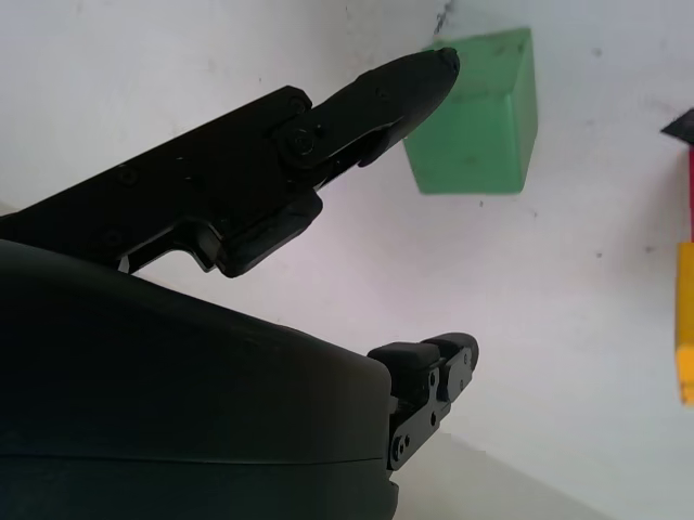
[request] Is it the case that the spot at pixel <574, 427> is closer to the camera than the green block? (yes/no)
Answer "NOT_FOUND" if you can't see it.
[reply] no
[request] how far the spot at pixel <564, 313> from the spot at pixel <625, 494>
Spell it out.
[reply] forty-six centimetres
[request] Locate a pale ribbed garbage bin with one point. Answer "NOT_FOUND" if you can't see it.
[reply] NOT_FOUND
